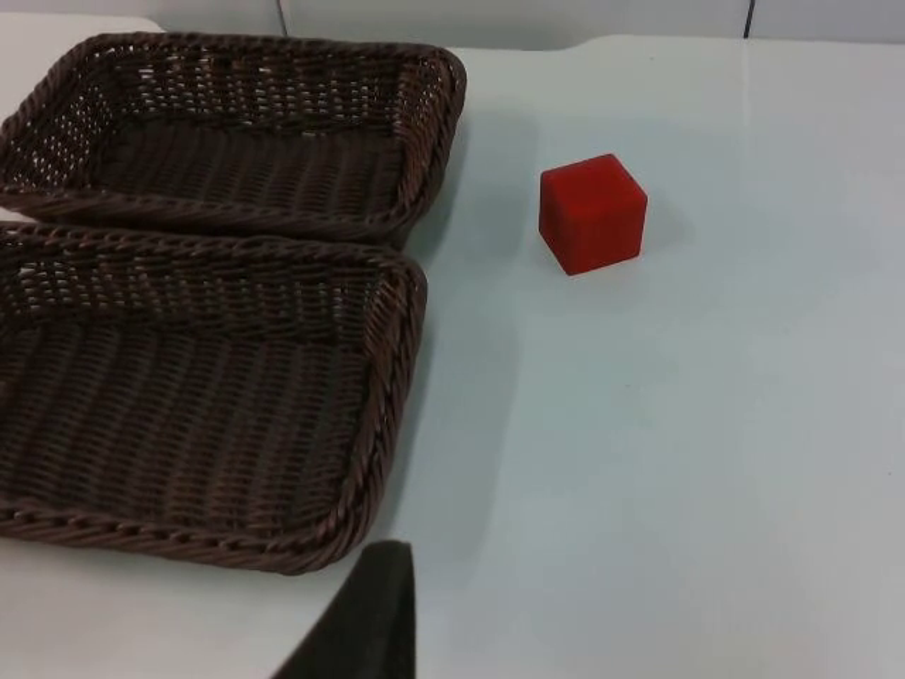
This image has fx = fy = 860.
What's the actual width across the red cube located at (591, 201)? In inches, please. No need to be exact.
Something like 3 in.
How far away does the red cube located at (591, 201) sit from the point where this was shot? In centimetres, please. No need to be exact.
The camera is 51 cm from the red cube located at (591, 201).
